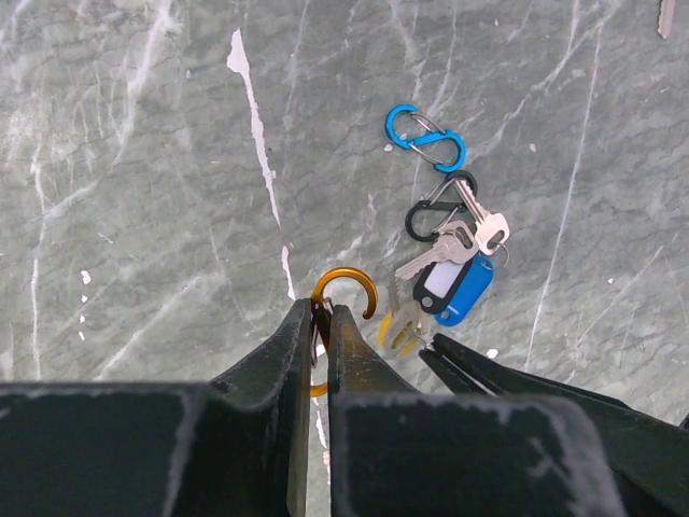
Input: If a lamp at the camera lit two equally pale objects, which would get more light, the orange carabiner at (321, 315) or the blue clip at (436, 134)?
Output: the orange carabiner
Input: Would 'it's to the right of the blue clip' be a correct hint for locating the orange carabiner in this photo?
Output: no
Input: Cropping away the lower part of the picture bit by bit, which of the orange carabiner or the blue clip is the last to remain?
Output: the blue clip
Input: With y measured upward from the image's bottom edge, is the y of the blue clip greater than the y of the orange carabiner?
Output: yes
Input: Would light from a torch held at the blue clip have to travel right or left across the picture to reach the orange carabiner?
Output: left
